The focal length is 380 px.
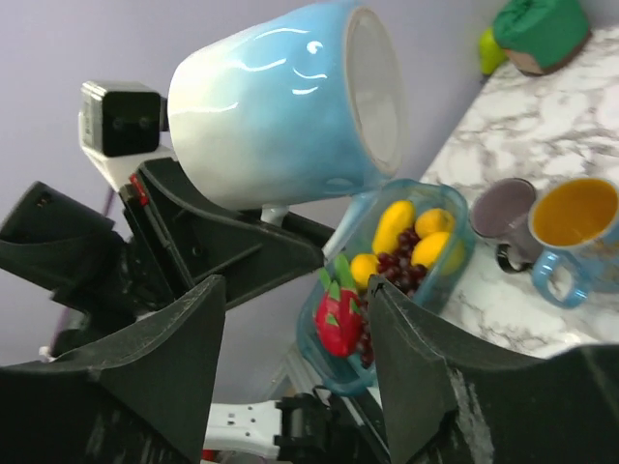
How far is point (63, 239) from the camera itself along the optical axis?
0.26 meters

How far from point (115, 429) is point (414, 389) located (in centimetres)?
6.0

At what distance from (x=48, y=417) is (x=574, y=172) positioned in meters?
0.64

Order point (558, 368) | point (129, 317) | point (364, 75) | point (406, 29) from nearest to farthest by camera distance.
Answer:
1. point (558, 368)
2. point (364, 75)
3. point (129, 317)
4. point (406, 29)

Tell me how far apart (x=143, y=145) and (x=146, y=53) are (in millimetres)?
423

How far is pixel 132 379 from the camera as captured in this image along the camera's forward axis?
0.07 m

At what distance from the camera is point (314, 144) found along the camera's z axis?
0.491 feet

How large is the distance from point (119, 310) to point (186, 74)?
0.686 feet

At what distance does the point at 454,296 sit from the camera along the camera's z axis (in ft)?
1.92

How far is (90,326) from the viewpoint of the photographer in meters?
0.29

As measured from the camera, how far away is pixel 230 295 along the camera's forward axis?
22.5cm

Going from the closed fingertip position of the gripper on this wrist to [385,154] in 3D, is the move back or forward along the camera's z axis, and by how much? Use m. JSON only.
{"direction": "forward", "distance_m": 0.023}

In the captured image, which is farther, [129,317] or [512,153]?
[512,153]

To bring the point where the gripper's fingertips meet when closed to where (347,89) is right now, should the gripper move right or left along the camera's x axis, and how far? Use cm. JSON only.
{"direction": "right", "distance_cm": 1.9}

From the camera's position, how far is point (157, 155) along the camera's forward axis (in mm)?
257

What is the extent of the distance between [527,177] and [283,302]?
0.51 m

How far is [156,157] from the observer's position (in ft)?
0.84

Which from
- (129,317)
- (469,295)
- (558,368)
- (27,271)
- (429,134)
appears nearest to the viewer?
(558,368)

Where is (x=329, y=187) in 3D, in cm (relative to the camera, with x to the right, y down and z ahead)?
(0.8, -2.1, 16.8)

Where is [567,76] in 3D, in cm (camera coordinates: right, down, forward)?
(42.1, -26.0, 61.9)

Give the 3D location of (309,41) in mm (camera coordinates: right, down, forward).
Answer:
(-1, -71, 139)

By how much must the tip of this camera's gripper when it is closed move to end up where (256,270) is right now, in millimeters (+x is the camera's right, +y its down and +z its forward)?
(-25, 1, 65)

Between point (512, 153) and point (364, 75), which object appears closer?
point (364, 75)

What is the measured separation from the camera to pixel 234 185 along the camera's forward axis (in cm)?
17.8

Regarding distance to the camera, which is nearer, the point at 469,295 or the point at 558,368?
the point at 558,368

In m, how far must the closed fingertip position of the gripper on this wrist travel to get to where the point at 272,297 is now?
0.66

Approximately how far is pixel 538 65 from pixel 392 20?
26.9cm
